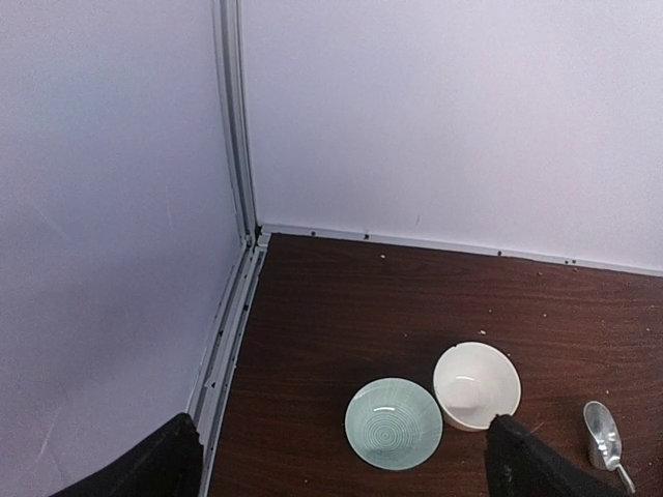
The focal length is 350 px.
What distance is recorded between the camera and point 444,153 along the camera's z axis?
1.735 ft

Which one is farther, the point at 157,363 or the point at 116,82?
the point at 157,363

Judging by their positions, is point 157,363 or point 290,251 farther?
point 290,251

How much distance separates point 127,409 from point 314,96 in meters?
0.468

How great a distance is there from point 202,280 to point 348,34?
15.72 inches

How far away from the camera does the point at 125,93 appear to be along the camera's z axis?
0.236 metres

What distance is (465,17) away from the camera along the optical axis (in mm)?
375

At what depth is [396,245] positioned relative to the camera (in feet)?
2.061

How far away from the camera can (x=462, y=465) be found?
366 mm

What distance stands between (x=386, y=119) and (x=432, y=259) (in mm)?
258

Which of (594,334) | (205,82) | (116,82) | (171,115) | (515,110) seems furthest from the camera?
(594,334)

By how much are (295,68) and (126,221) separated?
12.72 inches

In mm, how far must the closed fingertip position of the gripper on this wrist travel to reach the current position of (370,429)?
315

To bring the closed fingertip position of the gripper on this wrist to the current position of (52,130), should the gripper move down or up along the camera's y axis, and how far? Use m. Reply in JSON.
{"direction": "up", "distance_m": 0.136}

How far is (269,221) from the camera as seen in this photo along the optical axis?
652 millimetres

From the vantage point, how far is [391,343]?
1.601ft

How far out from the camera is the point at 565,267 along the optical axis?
624 mm

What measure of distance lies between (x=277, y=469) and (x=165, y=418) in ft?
0.477

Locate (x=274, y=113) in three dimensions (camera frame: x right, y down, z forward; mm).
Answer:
(-103, -225, 501)

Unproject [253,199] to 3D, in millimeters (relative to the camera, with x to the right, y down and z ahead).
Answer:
(-159, -109, 615)

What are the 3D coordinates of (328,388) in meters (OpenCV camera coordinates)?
(-0.015, 0.169, 0.434)

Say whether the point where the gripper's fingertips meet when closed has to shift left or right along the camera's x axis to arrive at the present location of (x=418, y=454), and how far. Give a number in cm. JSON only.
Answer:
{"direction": "right", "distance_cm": 8.3}

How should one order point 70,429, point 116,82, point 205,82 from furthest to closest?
point 205,82 → point 116,82 → point 70,429

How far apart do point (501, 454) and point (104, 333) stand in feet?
0.967

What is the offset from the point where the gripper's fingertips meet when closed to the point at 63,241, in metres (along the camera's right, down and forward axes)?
(-0.195, -0.065, 0.098)

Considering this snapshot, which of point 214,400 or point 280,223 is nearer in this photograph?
point 214,400

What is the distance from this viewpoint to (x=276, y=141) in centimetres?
53.5
